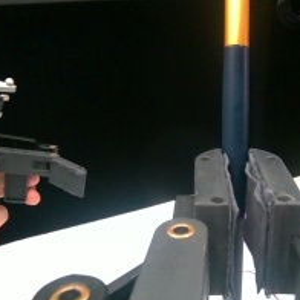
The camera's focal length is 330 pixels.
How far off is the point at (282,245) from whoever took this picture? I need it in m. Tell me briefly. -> The point at (282,245) lies at roughly 0.069m from the camera.
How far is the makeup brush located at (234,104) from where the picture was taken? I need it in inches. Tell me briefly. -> The camera sees the makeup brush located at (234,104) at a depth of 3.3in.
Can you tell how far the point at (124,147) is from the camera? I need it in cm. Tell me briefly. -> In camera coordinates, the point at (124,147) has a depth of 107.7cm.
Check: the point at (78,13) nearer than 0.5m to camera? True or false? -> false
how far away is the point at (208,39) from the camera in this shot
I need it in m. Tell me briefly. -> From the lens, the point at (208,39) is about 1.065m away.
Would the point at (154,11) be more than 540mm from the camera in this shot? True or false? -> true
